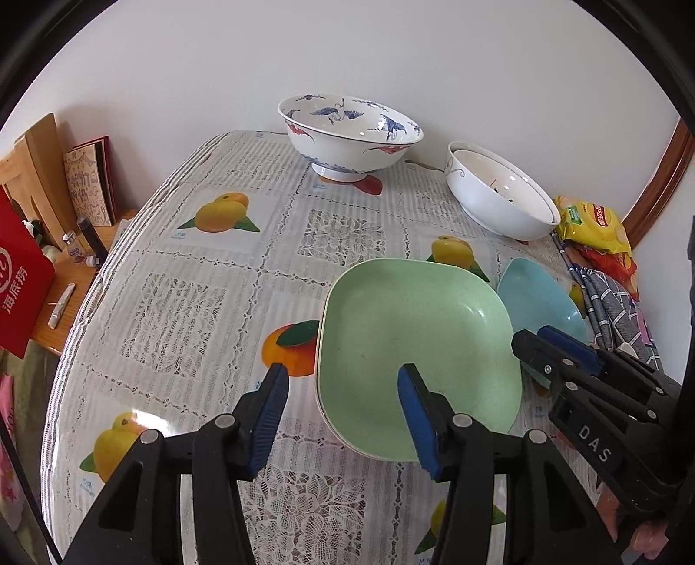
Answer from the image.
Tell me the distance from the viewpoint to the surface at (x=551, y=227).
25.7 centimeters.
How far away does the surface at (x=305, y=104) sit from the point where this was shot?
29.2 centimeters.
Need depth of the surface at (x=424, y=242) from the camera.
26.1 centimeters.
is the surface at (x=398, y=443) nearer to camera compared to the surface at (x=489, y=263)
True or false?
True.
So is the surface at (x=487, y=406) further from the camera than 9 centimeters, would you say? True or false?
True.
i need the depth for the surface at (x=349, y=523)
12.6 centimeters.
